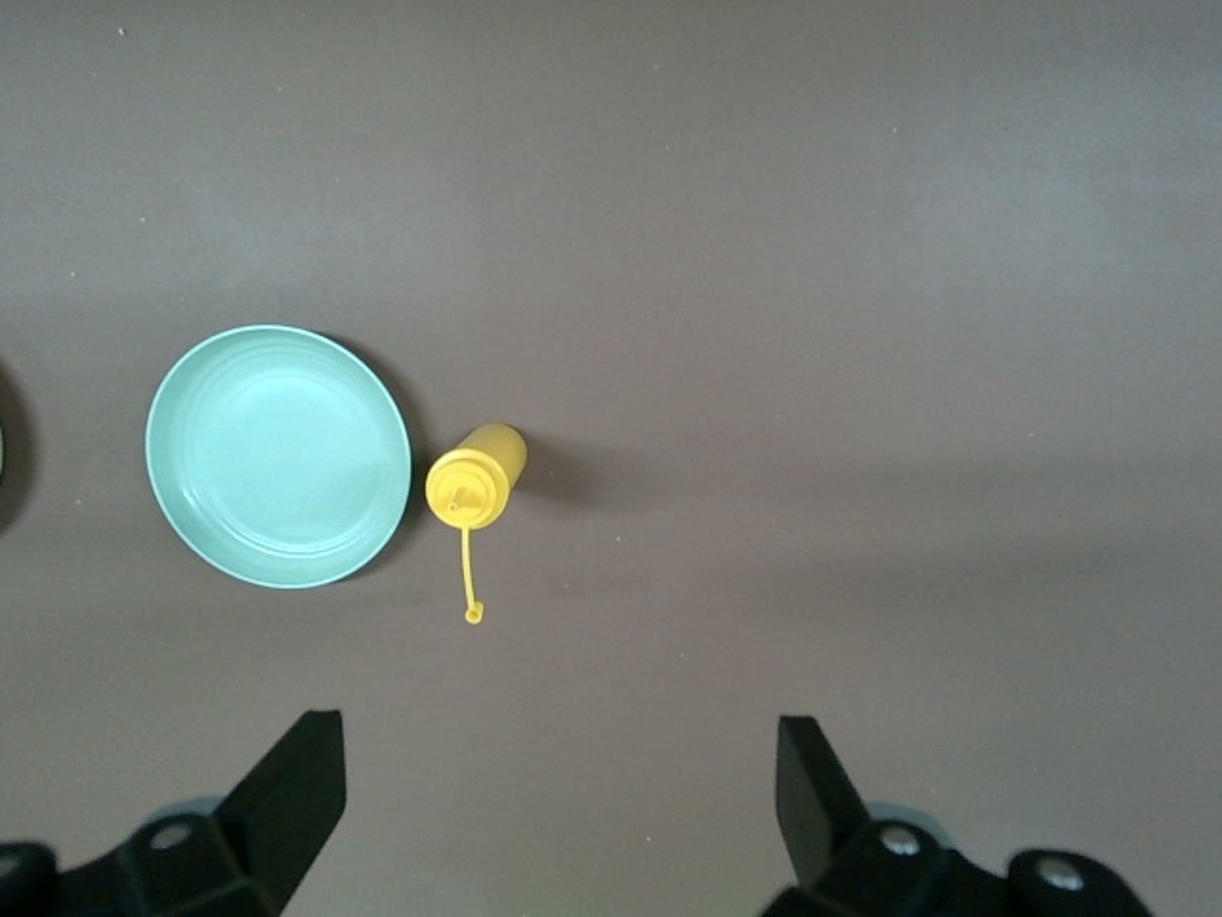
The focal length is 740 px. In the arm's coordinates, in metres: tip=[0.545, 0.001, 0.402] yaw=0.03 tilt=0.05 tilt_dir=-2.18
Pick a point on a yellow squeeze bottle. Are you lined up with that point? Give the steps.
Yellow squeeze bottle: pixel (468, 486)
Spot straight below the gripper: (613, 456)
Error right in the picture ≈ -0.078 m
Error up in the picture ≈ 0.006 m (as if seen from straight overhead; perspective puts the point's pixel below the landing spot)
Picture right, in the arm's axes = (cos(yaw), sin(yaw)) = (cos(0.03), sin(0.03)) = (1.000, 0.030)
Picture up, in the arm's axes = (-sin(yaw), cos(yaw)) = (-0.030, 1.000)
Move = error right × picture right + error up × picture up = -0.078 × (1.000, 0.030) + 0.006 × (-0.030, 1.000) = (-0.078, 0.004) m
Target = tip + move = (0.545, 0.001) + (-0.078, 0.004) = (0.467, 0.005) m
Distance to move = √((-0.078)² + 0.004²) = 0.078 m
Lined up (within 0.02 m)? 0.078 ≥ 0.02, so no
